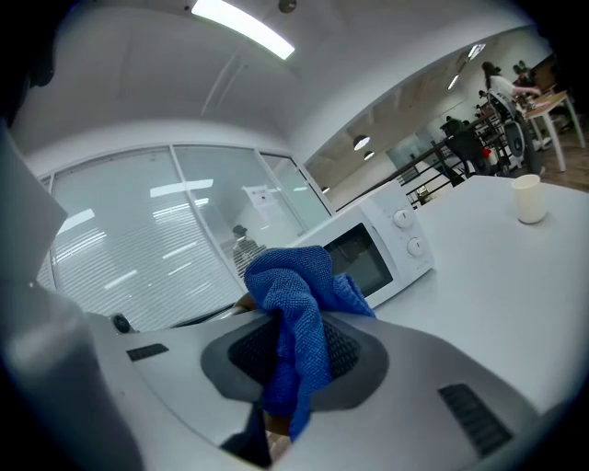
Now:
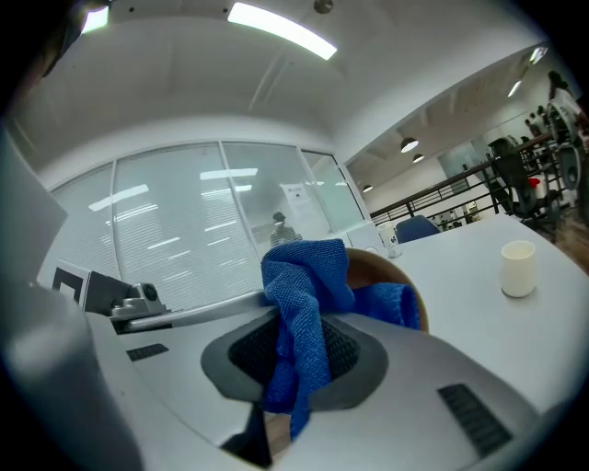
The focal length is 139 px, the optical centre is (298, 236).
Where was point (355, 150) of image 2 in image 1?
[313, 151]
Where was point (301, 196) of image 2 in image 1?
[267, 198]
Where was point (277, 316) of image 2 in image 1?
on the gripper
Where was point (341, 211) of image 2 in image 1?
[309, 210]
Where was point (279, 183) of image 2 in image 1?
[241, 186]
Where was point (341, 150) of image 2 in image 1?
[298, 152]
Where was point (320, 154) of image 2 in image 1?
[279, 156]
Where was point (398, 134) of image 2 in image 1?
[348, 135]
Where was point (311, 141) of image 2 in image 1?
[268, 144]
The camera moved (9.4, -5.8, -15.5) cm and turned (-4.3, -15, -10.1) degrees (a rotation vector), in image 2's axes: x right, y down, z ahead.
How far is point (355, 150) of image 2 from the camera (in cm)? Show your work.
Match in image 1: (313, 151)
Lens distortion: too large to triangulate
Depth by eye ≈ 211.4 cm
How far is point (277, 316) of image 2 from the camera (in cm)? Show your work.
Match in image 1: it moves with the camera, so can't triangulate
Depth by eye ≈ 8.2 cm
